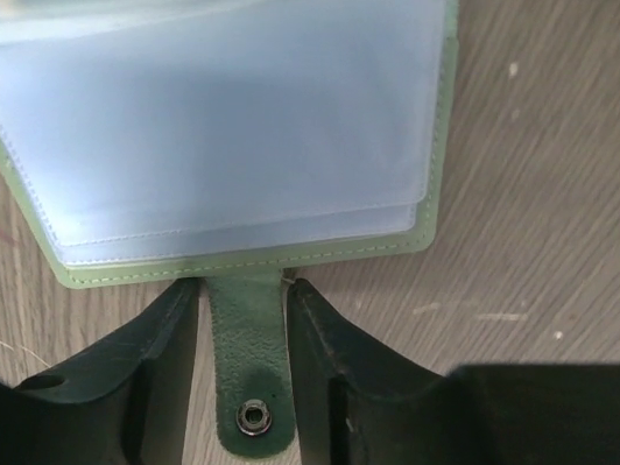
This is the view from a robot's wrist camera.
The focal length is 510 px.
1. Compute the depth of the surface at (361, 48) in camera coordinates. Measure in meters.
0.100
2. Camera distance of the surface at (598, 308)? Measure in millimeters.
175
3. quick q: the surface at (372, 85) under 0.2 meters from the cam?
yep
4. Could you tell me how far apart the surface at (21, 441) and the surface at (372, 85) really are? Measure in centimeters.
8.9
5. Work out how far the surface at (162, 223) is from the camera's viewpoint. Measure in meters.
0.120
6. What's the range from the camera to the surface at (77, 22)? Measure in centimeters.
8.9
